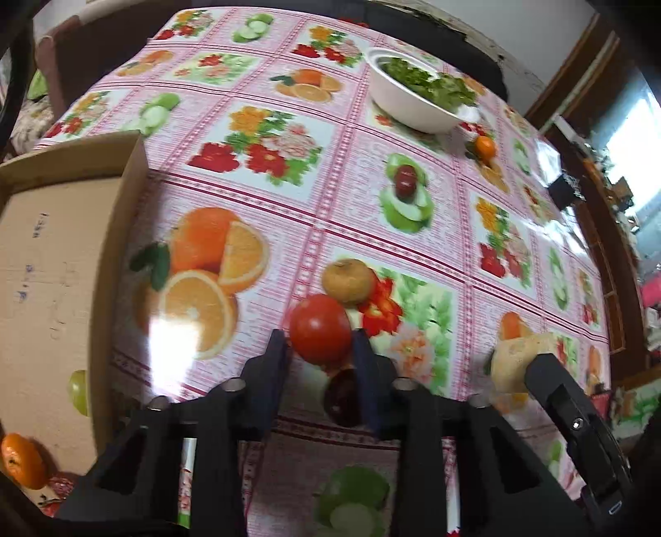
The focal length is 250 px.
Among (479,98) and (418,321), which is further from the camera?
(479,98)

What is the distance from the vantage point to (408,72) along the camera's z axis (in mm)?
212

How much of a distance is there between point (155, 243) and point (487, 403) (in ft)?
0.592

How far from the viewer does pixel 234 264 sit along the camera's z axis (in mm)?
139

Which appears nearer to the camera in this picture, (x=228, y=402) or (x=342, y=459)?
(x=228, y=402)

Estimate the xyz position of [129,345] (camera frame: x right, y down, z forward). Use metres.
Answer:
(-0.101, 0.040, 0.105)

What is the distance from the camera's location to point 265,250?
0.147 meters

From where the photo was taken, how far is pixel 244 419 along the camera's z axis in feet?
0.224

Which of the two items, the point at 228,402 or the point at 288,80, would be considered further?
the point at 288,80

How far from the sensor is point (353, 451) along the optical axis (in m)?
0.111

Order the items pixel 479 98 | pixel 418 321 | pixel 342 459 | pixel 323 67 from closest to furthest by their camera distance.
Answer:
pixel 342 459, pixel 418 321, pixel 323 67, pixel 479 98

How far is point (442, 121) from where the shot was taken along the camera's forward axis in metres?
0.204

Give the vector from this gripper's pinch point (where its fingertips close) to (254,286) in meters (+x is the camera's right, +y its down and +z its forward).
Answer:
(-0.035, -0.026, 0.007)

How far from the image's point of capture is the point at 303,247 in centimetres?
15.4

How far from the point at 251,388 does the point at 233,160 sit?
0.156 m

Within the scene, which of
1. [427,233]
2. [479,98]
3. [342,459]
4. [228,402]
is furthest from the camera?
[479,98]

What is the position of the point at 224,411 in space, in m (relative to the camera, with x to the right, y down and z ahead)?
(-0.028, 0.043, 0.065)

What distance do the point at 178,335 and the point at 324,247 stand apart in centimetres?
10.0

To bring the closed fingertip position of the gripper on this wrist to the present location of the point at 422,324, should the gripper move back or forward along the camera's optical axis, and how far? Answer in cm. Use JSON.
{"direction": "forward", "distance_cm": 2.0}

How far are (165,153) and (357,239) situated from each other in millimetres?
163

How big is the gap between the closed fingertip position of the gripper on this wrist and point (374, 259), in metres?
0.065

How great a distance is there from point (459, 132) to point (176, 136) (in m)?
0.346

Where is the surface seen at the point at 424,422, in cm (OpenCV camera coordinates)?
(3.1, 4.4, 6.0)

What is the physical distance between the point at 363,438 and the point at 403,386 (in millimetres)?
66

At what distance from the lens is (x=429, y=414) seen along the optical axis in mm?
63

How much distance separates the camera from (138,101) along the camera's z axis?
0.175 m

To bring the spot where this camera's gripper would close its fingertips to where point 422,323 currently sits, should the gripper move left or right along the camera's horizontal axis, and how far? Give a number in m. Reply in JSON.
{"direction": "right", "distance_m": 0.067}
